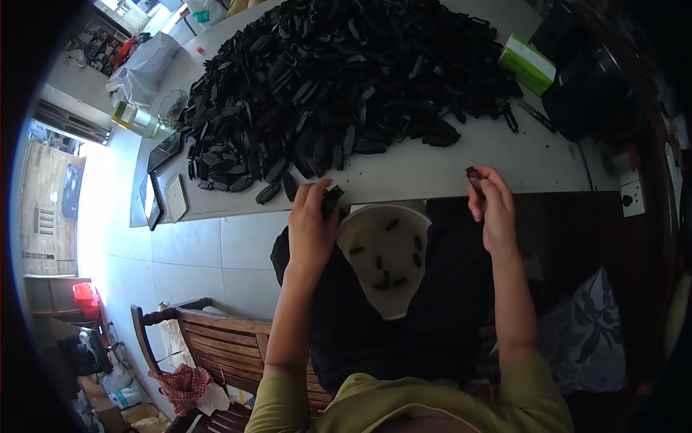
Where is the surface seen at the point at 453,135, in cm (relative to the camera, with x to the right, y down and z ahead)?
(15.4, -13.5, 32.2)

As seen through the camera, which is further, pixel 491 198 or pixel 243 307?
pixel 243 307

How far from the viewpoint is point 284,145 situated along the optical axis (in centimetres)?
33.4

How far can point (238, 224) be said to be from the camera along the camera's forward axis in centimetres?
94.0

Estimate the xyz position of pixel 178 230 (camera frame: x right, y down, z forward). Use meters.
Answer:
(-1.115, 0.078, 1.038)

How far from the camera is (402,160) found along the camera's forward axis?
1.120 feet

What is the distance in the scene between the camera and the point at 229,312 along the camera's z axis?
0.921 meters

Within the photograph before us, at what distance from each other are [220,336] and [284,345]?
567mm

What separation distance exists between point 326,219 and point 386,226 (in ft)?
1.797

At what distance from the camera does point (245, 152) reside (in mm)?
358

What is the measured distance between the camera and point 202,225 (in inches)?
40.48

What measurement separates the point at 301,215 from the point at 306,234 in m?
0.025

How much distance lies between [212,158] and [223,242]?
29.98 inches

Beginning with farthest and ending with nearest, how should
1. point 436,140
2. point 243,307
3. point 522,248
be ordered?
point 243,307 > point 522,248 > point 436,140

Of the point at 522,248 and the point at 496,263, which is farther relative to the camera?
the point at 522,248

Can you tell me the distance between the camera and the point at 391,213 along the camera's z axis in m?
0.840

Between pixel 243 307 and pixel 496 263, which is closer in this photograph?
pixel 496 263

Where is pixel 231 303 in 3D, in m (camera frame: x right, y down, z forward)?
(-0.648, 0.431, 0.934)

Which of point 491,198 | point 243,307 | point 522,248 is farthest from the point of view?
point 243,307

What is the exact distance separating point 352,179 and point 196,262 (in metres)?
1.168

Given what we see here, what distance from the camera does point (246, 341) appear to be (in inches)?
23.95

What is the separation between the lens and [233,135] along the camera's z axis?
35.7 cm

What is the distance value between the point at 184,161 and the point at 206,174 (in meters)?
0.105
